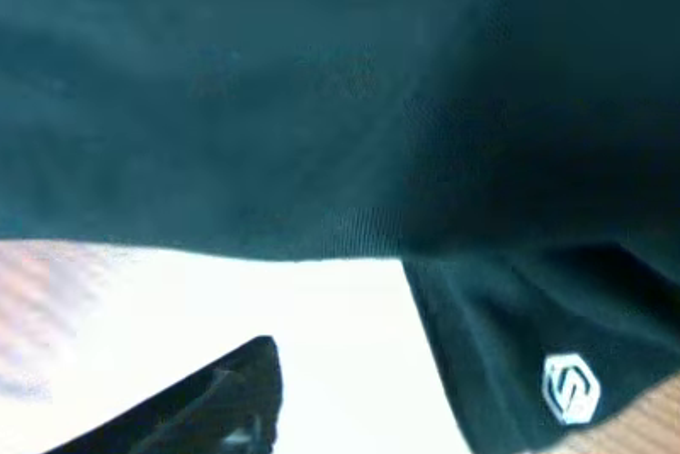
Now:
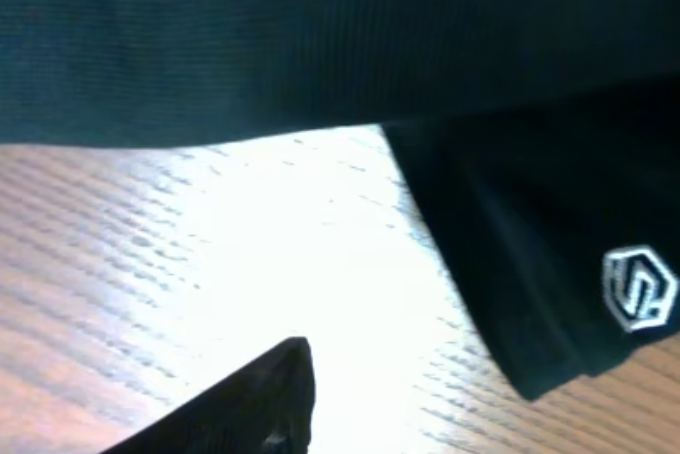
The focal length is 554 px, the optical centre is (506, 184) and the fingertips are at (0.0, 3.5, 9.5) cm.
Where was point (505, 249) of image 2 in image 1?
[473, 347]
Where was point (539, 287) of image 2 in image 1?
[497, 377]
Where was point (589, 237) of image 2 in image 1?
[535, 345]
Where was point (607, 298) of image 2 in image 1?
[545, 392]
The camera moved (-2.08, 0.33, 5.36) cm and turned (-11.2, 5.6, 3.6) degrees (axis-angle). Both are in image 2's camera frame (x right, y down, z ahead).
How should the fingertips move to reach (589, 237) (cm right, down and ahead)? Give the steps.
Same point in image 1: (535, 345)
Lens distortion: small
Corrected for the turn = (535, 345) rotated by (11.2, -5.6, -3.6) degrees = (487, 232)
Shift in x = 487 − 589 = -102 px
Pixels from centre = 487 − 506 = -19 px
Depth = (focal length × move right − pixels from centre × move ahead) / shift = (554 × (-2.08) − (-19) × 5.36) / (-102) = (-1152.32 − (-101.84)) / (-102) = -1050.48 / (-102) = 10.3 cm
Right of the camera = (x − centre x) × depth / focal length = (589 − 506) × 10.3 / 554 = 1.5 cm
Down from the camera = (y − centre y) × depth / focal length = (237 − 184) × 10.3 / 554 = 1.0 cm
From the fingertips = (right, down, depth) − fingertips = (1.5, 1.0, 10.3) − (0.0, 3.5, 9.5) = (1.5, -2.5, 0.8) cm
Between the fingers? no
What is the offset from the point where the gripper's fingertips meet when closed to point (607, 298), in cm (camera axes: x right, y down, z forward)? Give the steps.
Same point in image 1: (545, 392)
Lens distortion: small
Corrected for the turn = (545, 392) rotated by (11.2, -5.6, -3.6) degrees = (499, 274)
Shift in x = 499 − 607 = -108 px
Pixels from centre = 499 − 506 = -7 px
Depth = (focal length × move right − pixels from centre × move ahead) / shift = (554 × (-2.08) − (-7) × 5.36) / (-108) = (-1152.32 − (-37.52)) / (-108) = -1114.8 / (-108) = 10.3 cm
Right of the camera = (x − centre x) × depth / focal length = (607 − 506) × 10.3 / 554 = 1.9 cm
Down from the camera = (y − centre y) × depth / focal length = (298 − 184) × 10.3 / 554 = 2.1 cm
From the fingertips = (right, down, depth) − fingertips = (1.9, 2.1, 10.3) − (0.0, 3.5, 9.5) = (1.9, -1.4, 0.8) cm
Between the fingers? maybe
